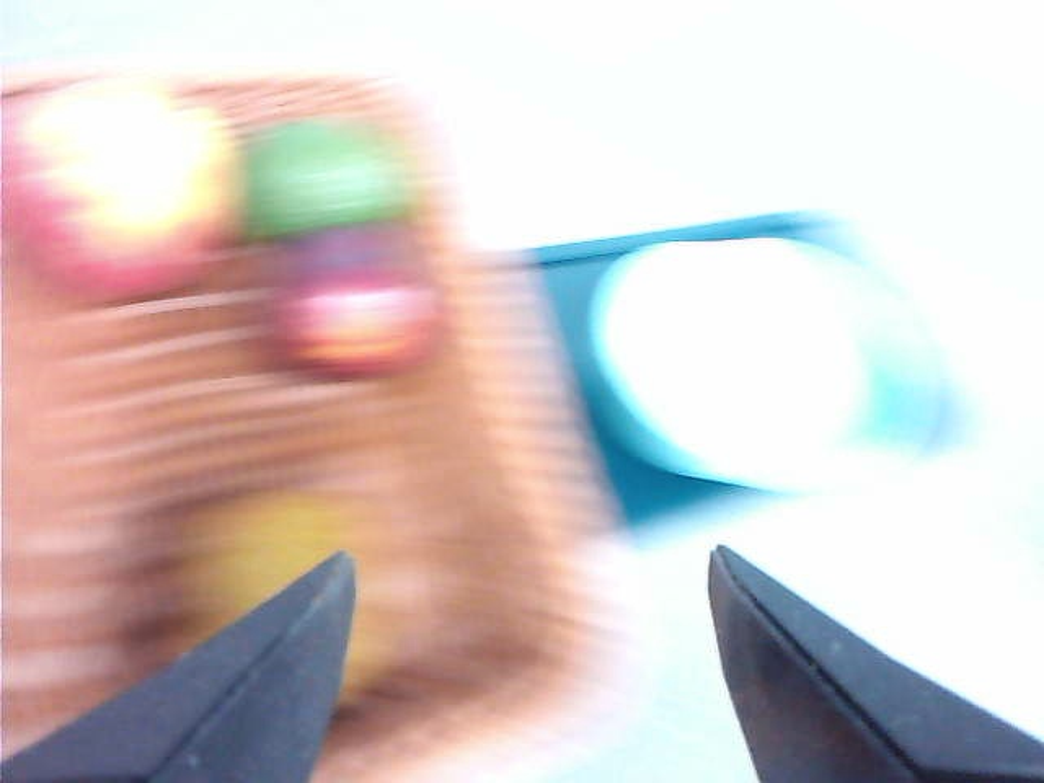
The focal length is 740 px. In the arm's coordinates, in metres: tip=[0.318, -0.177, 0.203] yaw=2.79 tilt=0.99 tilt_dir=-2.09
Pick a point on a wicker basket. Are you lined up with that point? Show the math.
Wicker basket: pixel (150, 408)
Where the gripper would land if it went straight down: (439, 723)
Error right in the picture ≈ -0.116 m
Error up in the picture ≈ 0.116 m
Picture right, in the arm's axes = (cos(yaw), sin(yaw)) = (cos(2.79), sin(2.79)) = (-0.939, 0.344)
Picture up, in the arm's axes = (-sin(yaw), cos(yaw)) = (-0.344, -0.939)
Move = error right · picture right + error up · picture up = -0.116 · (-0.939, 0.344) + 0.116 · (-0.344, -0.939) = (0.069, -0.149) m
Goal = tip + move = (0.318, -0.177) + (0.069, -0.149) = (0.387, -0.326) m
Length of the move = √(0.069² + (-0.149)²) = 0.164 m
Lined up (within 0.02 m)? 0.164 ≥ 0.02, so no
